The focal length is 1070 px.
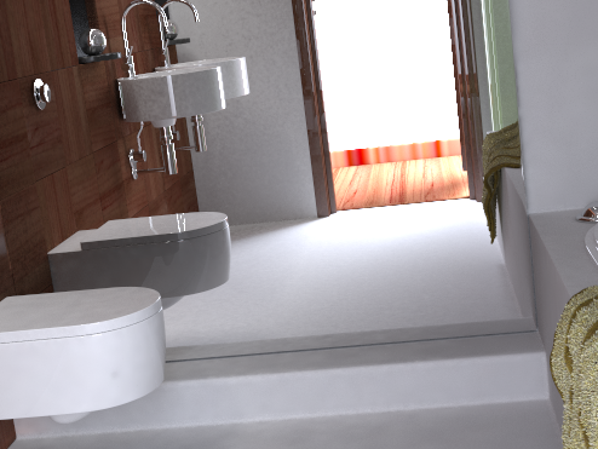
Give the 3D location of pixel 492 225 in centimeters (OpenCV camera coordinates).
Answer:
(51, 0, 286)

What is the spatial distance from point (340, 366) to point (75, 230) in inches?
32.5

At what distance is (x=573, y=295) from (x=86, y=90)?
4.82 feet

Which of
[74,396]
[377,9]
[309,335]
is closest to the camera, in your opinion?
[74,396]

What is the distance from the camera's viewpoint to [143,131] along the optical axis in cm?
290

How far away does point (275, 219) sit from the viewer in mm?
2915

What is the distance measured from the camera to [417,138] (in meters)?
2.83

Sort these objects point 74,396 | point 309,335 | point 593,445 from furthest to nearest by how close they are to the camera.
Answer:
point 309,335, point 74,396, point 593,445

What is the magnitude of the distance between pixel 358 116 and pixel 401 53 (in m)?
0.20

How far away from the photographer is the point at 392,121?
283 centimetres

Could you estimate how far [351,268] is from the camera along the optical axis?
9.59 ft

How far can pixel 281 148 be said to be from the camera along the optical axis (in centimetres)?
287

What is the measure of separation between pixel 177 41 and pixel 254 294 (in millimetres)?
719

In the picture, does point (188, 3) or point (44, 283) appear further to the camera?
point (44, 283)

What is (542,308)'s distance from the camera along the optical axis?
271 centimetres

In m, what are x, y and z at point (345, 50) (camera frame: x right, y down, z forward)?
(0.12, -0.46, 2.80)

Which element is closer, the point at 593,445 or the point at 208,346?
the point at 593,445

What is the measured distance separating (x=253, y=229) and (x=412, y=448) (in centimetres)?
74

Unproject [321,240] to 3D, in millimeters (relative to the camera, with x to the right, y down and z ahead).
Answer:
(61, 43, 2915)

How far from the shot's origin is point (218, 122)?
2.88 meters

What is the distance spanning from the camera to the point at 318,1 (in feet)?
9.12

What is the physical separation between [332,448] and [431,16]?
112 cm
